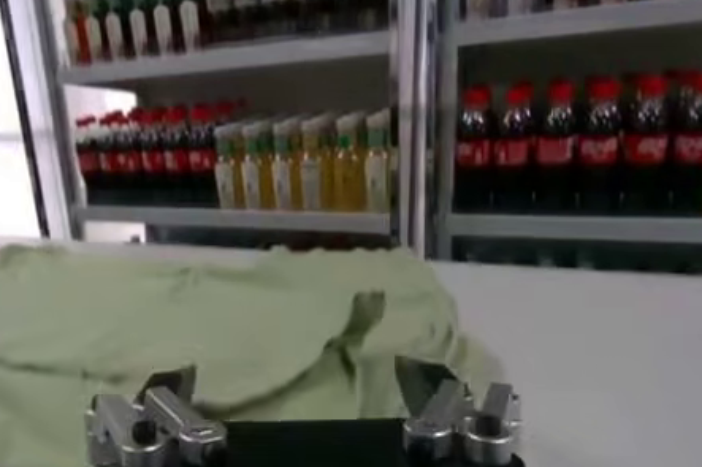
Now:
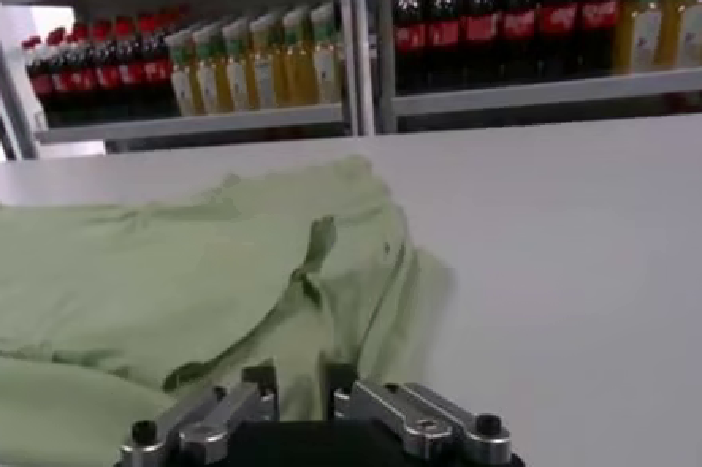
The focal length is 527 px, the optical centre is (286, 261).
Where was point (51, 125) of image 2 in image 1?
[91, 203]
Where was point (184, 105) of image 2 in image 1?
[224, 197]
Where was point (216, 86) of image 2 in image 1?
[259, 182]
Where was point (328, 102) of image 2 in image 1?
[376, 211]
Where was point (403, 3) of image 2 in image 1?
[467, 118]
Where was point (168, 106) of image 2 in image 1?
[209, 197]
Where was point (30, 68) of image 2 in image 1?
[80, 146]
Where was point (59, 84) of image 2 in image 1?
[104, 163]
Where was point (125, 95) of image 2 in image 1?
[168, 181]
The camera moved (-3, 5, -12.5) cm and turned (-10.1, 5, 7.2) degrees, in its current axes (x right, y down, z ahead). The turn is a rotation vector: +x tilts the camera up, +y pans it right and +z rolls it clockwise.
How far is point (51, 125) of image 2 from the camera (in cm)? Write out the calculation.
In image 1: (91, 203)
Lens distortion: small
Without the rotation = (91, 203) rotated by (10.1, -5, -7.2) degrees = (17, 132)
Parallax in x = 17 − 51 = -34 px
Pixels from centre = 17 − 286 = -269 px
Depth = (focal length × move right − pixels from centre × move ahead) ÷ parallax = (527 × (-3) − (-269) × (-12.5)) ÷ (-34) = (-1581 − 3362.5) ÷ (-34) = -4943.5 ÷ (-34) = 145.4 cm
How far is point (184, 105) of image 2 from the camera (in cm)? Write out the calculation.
In image 1: (224, 197)
Lens distortion: small
Without the rotation = (224, 197) rotated by (10.1, -5, -7.2) degrees = (160, 110)
Parallax in x = 160 − 184 = -24 px
Pixels from centre = 160 − 286 = -126 px
Depth = (focal length × move right − pixels from centre × move ahead) ÷ parallax = (527 × (-3) − (-126) × (-12.5)) ÷ (-24) = (-1581 − 1575) ÷ (-24) = -3156 ÷ (-24) = 131.5 cm
